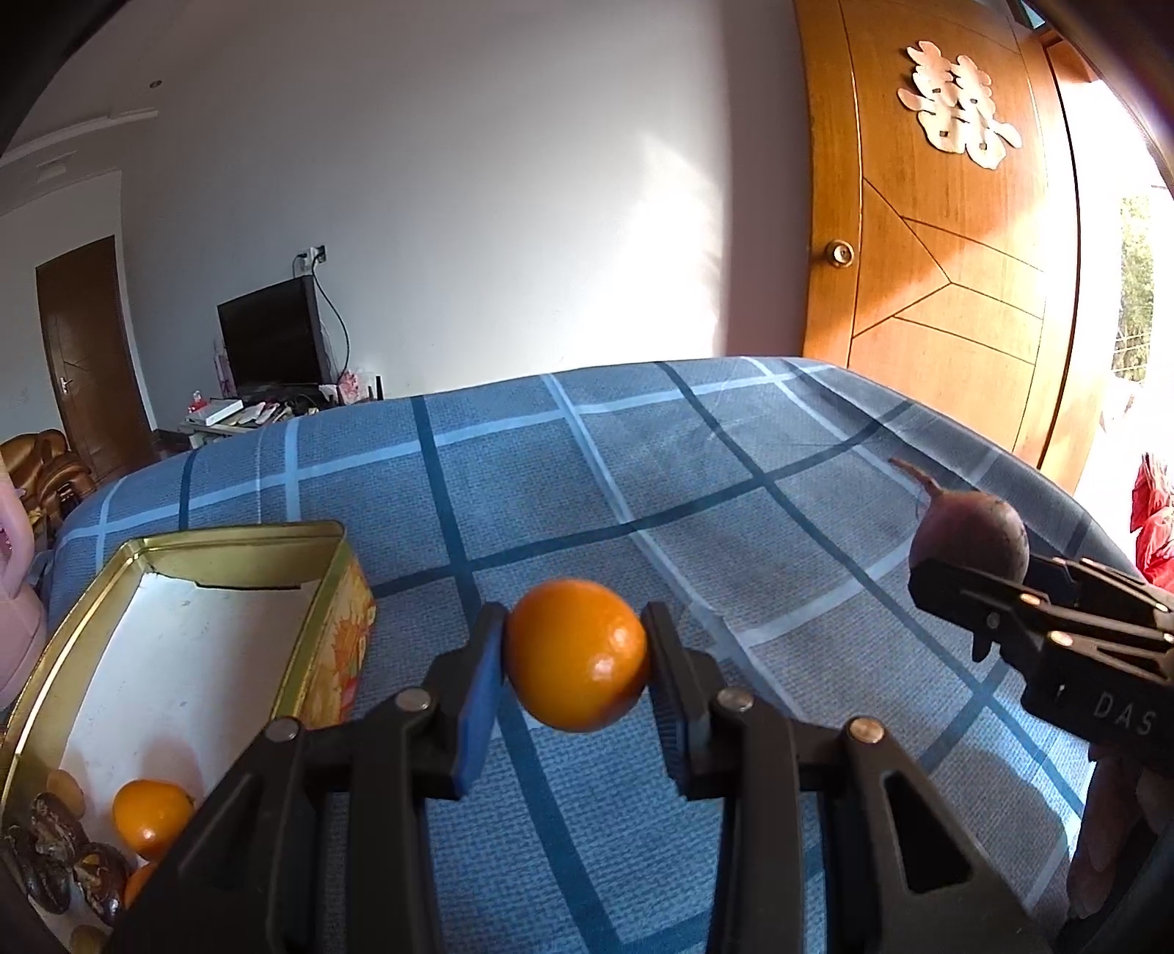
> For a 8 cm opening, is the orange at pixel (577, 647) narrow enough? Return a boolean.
True
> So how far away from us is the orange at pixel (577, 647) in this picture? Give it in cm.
About 9.3 cm
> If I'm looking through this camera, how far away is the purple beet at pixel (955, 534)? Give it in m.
About 0.109 m
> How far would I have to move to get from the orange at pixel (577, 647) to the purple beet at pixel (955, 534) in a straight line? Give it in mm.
About 129 mm
